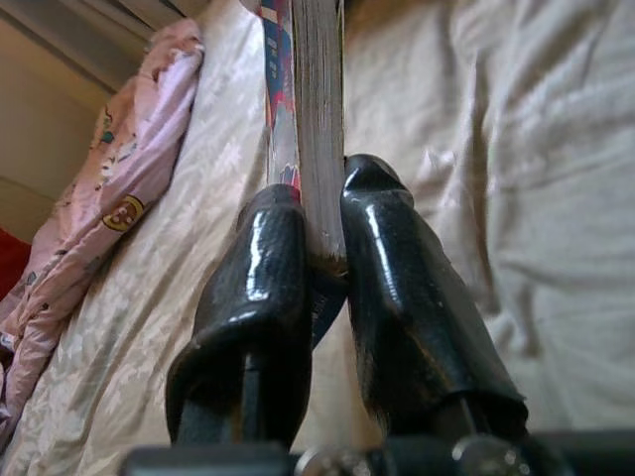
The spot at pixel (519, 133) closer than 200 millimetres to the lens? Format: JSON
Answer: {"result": false}
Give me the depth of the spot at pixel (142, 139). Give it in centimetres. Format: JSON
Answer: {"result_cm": 83.2}
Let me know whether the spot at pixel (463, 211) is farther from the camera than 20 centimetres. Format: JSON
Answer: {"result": true}
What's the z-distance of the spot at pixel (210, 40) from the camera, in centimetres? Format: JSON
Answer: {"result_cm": 107.1}
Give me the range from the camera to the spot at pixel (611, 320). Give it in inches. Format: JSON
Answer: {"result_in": 7.8}
